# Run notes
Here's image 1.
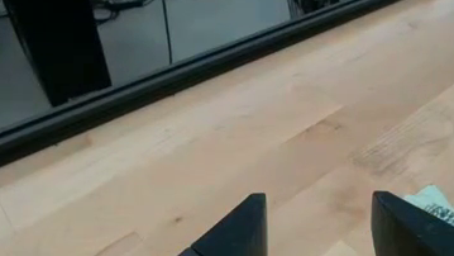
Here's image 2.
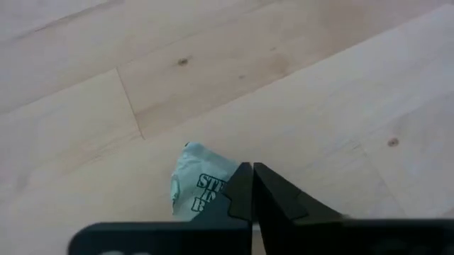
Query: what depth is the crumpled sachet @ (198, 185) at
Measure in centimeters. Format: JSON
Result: {"estimate_cm": 9.6}
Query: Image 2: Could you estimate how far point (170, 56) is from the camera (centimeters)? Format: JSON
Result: {"estimate_cm": 11.9}
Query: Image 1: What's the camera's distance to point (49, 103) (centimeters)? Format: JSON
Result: {"estimate_cm": 171.0}
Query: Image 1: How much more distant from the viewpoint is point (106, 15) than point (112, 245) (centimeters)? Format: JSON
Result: {"estimate_cm": 210.2}
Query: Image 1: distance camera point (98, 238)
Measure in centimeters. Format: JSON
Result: {"estimate_cm": 27.5}
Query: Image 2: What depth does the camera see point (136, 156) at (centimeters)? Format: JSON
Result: {"estimate_cm": 10.7}
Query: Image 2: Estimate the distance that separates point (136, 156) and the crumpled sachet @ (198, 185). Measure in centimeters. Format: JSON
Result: {"estimate_cm": 3.4}
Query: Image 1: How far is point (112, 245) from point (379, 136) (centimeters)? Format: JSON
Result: {"estimate_cm": 22.7}
